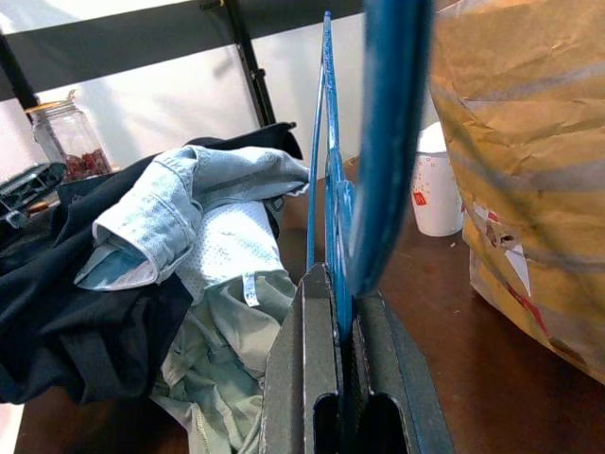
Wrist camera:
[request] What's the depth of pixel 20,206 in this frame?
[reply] 12.9 inches.
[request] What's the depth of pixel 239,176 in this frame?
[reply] 16.1 inches.
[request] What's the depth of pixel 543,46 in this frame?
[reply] 7.3 inches.
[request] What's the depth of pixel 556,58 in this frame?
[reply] 7.2 inches.
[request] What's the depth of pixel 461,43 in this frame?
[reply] 8.1 inches.
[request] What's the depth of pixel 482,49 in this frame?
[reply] 7.9 inches.
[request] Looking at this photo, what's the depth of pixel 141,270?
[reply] 11.9 inches.
